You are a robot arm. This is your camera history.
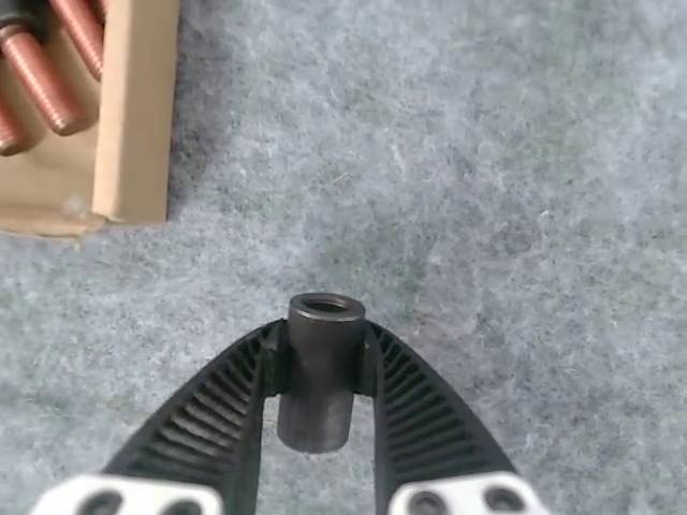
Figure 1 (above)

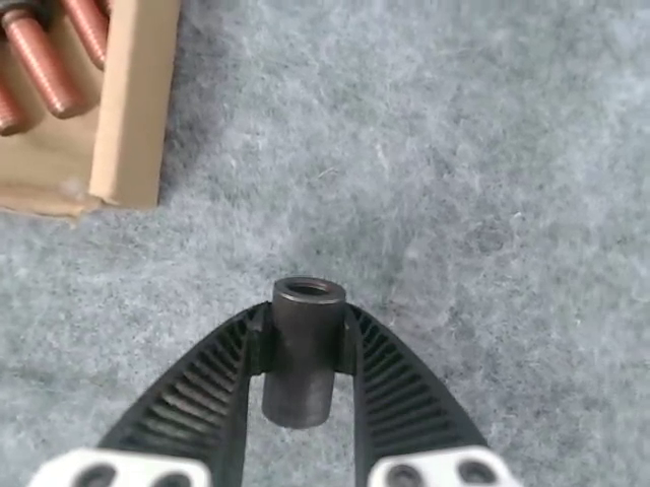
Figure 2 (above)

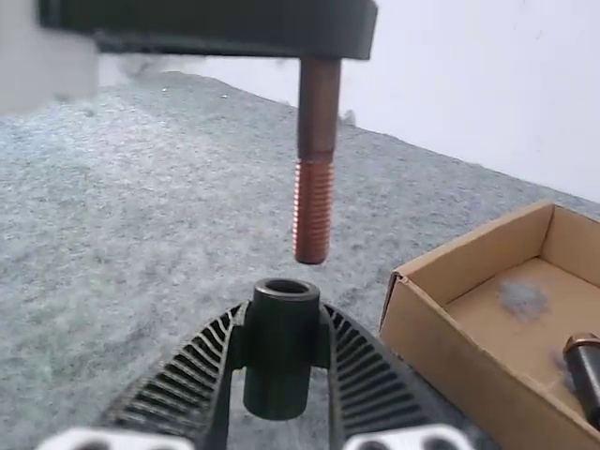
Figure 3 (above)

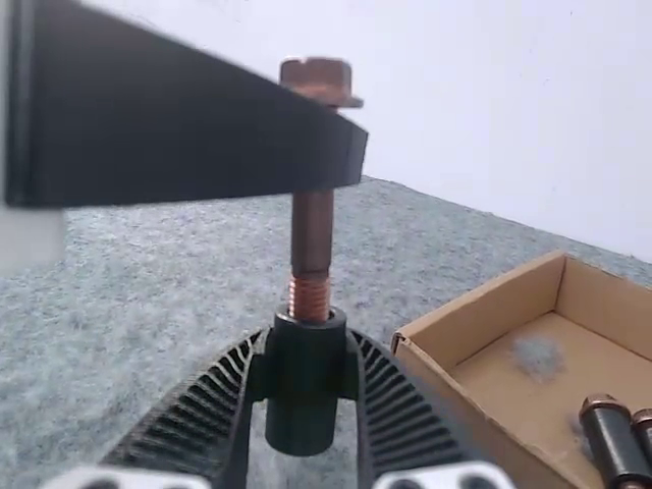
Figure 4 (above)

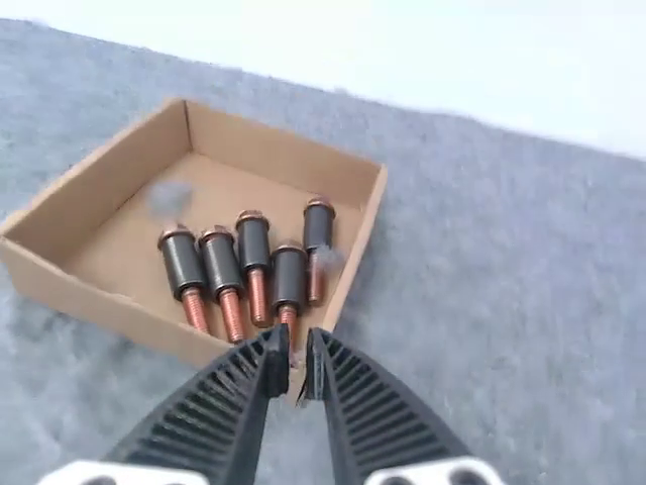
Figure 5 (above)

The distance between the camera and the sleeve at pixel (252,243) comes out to 246mm.
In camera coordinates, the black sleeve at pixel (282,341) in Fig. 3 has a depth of 115mm.
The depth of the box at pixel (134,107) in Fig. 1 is 113mm.
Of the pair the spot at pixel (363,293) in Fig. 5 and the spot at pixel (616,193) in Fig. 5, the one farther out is the spot at pixel (616,193) in Fig. 5.
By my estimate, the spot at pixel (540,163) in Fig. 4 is 402mm from the camera.
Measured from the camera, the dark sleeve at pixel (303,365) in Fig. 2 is 117mm away.
